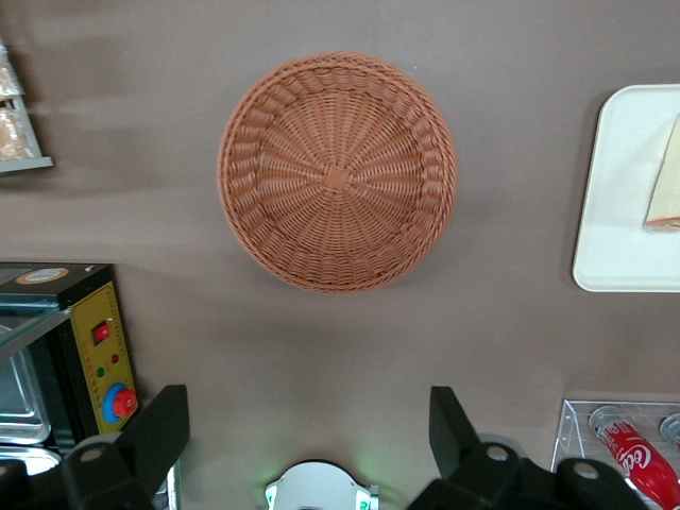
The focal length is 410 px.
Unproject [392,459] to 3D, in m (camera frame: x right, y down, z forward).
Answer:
(0.085, 0.342, 0.706)

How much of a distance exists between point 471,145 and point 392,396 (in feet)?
1.317

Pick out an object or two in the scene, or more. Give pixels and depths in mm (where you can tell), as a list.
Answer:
- sandwich (664, 197)
- basket (338, 172): 539 mm

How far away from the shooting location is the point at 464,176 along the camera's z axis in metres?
0.542

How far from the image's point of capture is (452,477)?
0.306 feet

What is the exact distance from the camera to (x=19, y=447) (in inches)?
24.02

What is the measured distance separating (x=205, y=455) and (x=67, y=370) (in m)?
0.307

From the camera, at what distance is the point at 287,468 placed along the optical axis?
73.4cm

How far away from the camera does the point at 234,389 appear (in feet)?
2.242

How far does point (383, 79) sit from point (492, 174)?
7.65 inches

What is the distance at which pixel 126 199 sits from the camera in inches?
23.19

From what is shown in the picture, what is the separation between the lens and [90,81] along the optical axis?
540 mm

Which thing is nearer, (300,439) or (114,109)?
(114,109)

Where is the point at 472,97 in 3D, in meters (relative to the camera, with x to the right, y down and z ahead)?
(0.161, -0.203, 0.511)

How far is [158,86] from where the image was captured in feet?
1.757

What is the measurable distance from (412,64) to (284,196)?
232 mm

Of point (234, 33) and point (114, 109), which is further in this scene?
point (114, 109)
